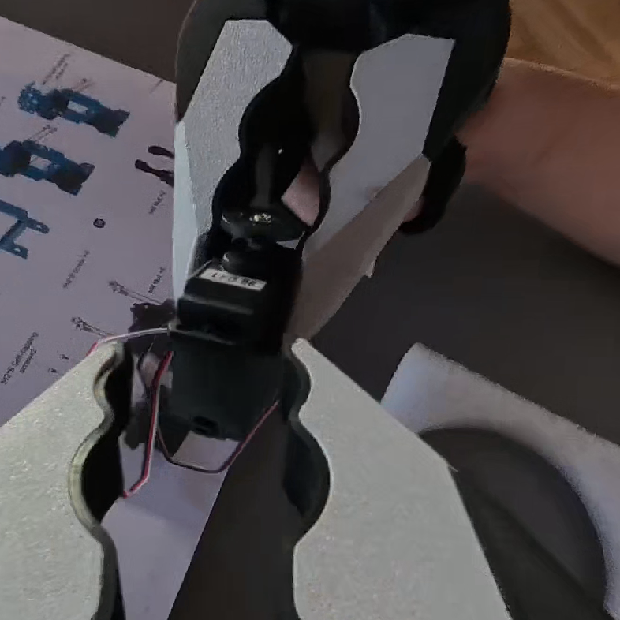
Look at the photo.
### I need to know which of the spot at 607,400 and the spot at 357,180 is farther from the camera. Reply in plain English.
The spot at 607,400 is the more distant one.

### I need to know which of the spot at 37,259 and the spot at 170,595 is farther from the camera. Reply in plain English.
The spot at 37,259 is the more distant one.

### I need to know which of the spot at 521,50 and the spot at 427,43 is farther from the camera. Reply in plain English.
The spot at 521,50 is the more distant one.

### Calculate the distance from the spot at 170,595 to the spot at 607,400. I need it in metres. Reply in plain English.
Roughly 0.208m.

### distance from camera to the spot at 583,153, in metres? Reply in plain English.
Looks like 0.311m.

